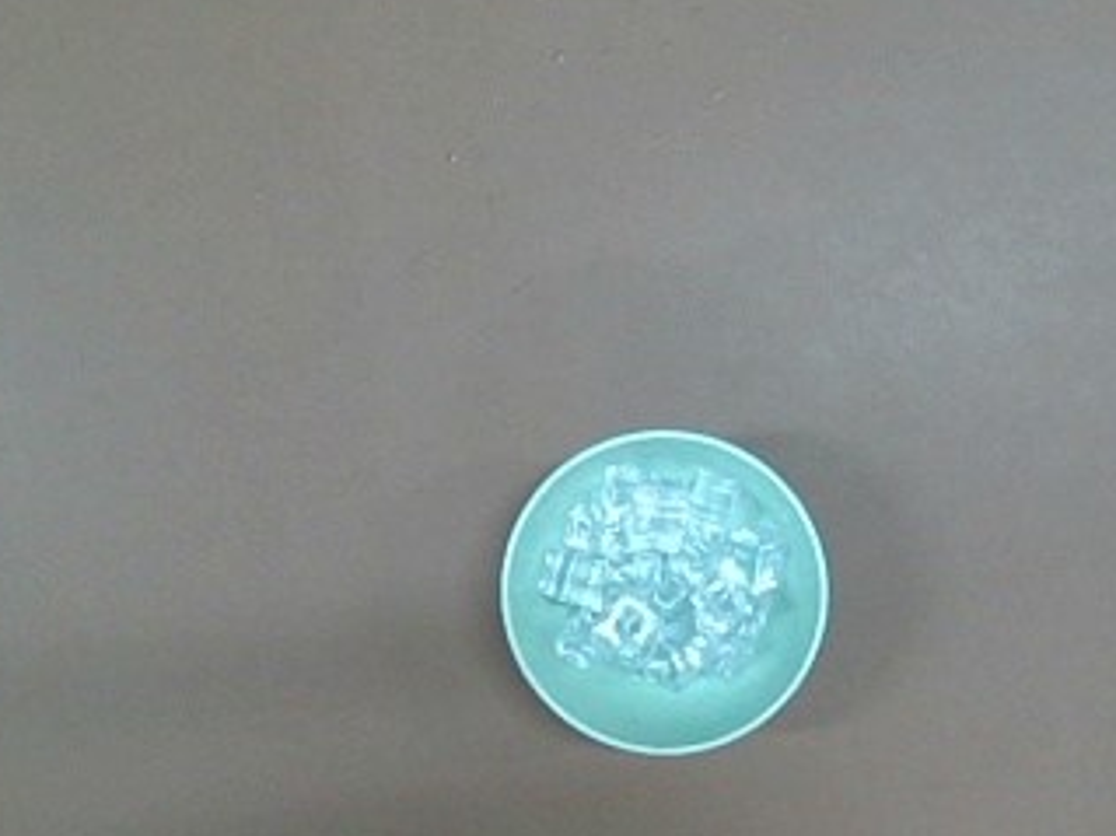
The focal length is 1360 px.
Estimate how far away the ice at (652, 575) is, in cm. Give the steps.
Physical size ≈ 10.5 cm
Opposite edges: (540, 566), (780, 586)
Apparent size = √((780 − 540)² + (586 − 566)²) = 241 px
Distance from the camera = focal length × physical size / apparent size = 1360 × 10.5 / 241 = 59.3 cm
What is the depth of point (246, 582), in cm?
61.2
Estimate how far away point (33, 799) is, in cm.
62.5
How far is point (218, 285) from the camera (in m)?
0.595
